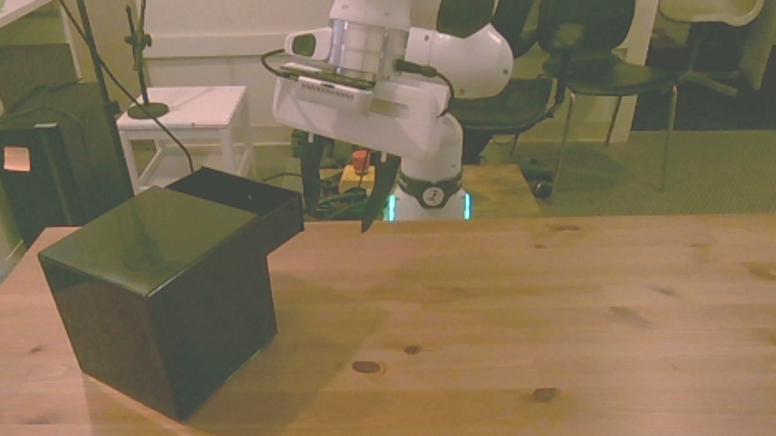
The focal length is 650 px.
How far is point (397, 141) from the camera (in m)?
0.684
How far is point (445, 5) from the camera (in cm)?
70.4
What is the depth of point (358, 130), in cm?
70.3
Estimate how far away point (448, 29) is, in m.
0.728
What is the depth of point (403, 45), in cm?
66.8
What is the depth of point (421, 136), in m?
0.668
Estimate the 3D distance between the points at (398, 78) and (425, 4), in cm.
9.6
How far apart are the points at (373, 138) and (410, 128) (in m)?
0.044
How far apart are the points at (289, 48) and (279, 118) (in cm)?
8.1
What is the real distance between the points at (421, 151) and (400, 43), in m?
0.111
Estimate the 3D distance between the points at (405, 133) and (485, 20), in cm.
16.8
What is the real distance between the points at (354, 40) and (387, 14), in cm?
4.1
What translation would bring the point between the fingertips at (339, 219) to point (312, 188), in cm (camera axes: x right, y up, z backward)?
-3.1, 3.7, -0.1
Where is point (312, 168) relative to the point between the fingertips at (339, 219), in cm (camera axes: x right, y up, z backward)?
-3.1, 5.9, 1.2
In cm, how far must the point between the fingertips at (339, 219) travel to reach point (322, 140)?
9.4
